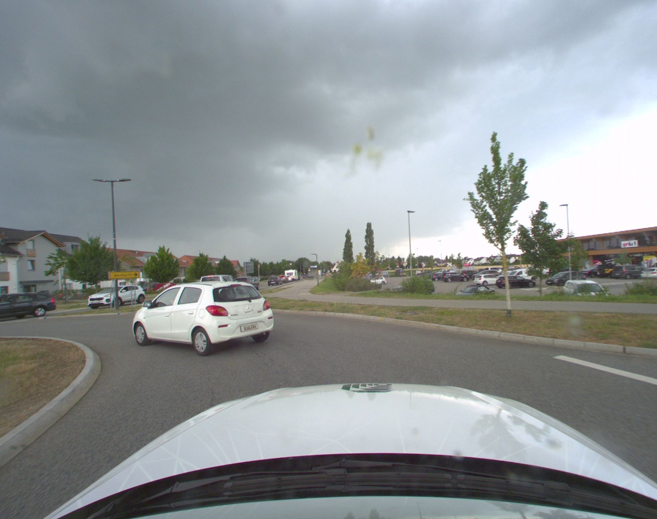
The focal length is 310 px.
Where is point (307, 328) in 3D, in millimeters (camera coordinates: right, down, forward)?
(-545, 2012, 9084)

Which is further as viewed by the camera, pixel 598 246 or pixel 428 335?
pixel 598 246

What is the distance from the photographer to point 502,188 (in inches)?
340

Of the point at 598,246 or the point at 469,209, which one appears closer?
the point at 469,209

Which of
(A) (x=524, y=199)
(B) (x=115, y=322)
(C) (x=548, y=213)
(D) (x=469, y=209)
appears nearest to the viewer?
(A) (x=524, y=199)

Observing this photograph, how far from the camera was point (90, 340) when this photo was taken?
940 centimetres

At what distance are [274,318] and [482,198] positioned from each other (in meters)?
6.78

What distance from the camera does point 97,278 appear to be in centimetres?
3352

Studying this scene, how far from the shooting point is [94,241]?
3460cm

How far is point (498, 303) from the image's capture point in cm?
1163

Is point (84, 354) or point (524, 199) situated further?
point (524, 199)

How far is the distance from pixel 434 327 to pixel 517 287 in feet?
100

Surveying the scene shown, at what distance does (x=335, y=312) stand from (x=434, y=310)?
12.6ft

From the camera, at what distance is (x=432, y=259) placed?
69.3 meters

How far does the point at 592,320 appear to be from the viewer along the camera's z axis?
23.4 ft

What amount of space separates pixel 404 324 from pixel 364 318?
2005mm

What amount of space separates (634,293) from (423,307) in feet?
28.1

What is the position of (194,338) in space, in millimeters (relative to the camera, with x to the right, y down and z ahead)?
(-2661, 1590, 6509)

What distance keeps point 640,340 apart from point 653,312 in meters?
4.48

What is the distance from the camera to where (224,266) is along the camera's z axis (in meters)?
69.4

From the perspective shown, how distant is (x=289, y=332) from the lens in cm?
867

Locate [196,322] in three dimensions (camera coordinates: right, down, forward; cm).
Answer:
(-260, 126, 647)

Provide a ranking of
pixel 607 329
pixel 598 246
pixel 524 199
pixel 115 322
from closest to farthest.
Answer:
pixel 607 329 → pixel 524 199 → pixel 115 322 → pixel 598 246
